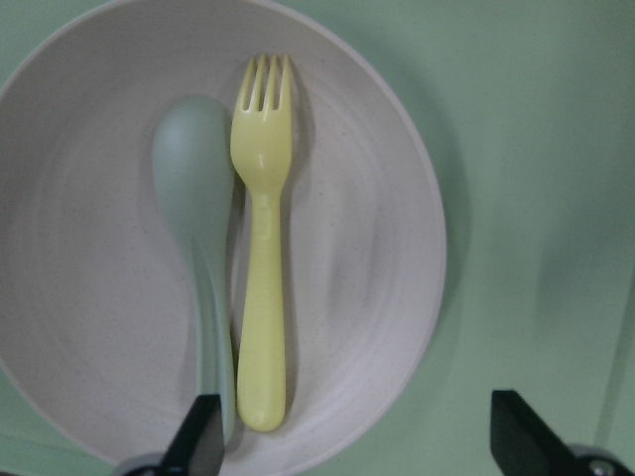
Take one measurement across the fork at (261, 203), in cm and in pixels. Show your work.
Physical span ≈ 16.0 cm
Endpoints: (261, 55), (261, 430)
Span in pixels = 430 − 55 = 375 px
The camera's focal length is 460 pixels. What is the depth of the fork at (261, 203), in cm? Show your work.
Depth = focal length × physical span / span in pixels = 460 × 16.0 / 375 = 19.6 cm
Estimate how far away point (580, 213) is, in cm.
18.9
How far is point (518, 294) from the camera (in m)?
0.196
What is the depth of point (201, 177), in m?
0.191
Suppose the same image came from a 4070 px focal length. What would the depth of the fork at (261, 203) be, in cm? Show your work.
Depth = focal length × physical span / span in pixels = 4070 × 16.0 / 375 = 173.7 cm
